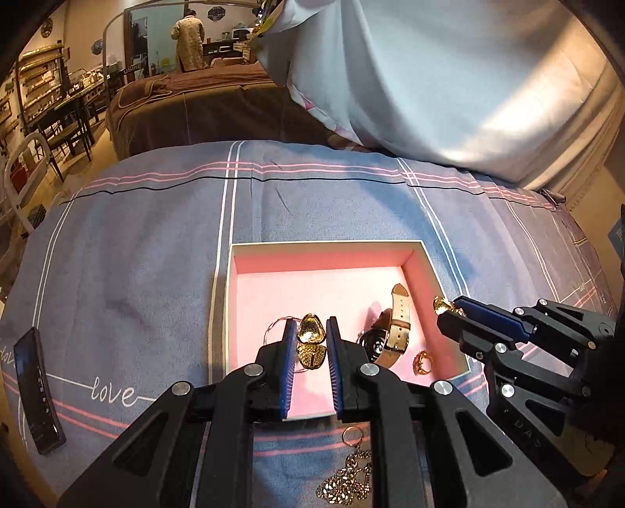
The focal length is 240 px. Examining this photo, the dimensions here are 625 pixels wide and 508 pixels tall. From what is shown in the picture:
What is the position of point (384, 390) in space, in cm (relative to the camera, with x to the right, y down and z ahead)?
(2.3, 4.1, 6.6)

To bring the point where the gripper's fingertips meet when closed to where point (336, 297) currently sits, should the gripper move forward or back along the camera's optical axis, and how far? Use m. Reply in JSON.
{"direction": "forward", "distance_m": 0.113}

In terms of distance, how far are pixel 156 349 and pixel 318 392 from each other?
0.516 feet

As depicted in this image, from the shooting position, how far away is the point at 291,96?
1.306 feet

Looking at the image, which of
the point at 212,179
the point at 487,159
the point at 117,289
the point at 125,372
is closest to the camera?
the point at 125,372

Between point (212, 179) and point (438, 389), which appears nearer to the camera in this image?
point (438, 389)

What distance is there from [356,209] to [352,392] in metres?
0.276

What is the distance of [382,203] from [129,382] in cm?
38.1

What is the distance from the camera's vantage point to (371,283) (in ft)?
0.850

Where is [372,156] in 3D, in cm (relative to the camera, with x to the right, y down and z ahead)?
(11.1, -19.7, 40.4)

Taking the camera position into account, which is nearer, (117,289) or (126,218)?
(117,289)

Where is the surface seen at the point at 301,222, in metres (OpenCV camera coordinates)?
(-0.014, -0.049, 0.291)

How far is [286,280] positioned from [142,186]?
272 mm

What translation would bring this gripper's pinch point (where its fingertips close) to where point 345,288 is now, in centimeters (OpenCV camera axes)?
(3.5, -0.8, 12.1)

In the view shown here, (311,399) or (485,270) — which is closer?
(311,399)

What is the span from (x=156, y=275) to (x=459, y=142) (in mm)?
584

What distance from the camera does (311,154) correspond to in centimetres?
37.3

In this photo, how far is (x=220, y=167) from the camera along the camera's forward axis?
1.044 ft

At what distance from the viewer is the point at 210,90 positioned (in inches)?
28.40

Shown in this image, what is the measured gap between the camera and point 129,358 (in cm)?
16.8

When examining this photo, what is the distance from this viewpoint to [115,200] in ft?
0.860

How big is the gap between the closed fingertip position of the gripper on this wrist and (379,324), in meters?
0.110

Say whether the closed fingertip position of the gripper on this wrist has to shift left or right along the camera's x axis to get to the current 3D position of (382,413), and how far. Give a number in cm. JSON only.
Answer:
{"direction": "right", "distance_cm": 2.0}

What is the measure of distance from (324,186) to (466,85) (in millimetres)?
370

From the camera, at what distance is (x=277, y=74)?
0.416 meters

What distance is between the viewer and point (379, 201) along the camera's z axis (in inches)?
13.07

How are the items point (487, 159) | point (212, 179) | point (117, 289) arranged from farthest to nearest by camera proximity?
point (487, 159) > point (212, 179) > point (117, 289)
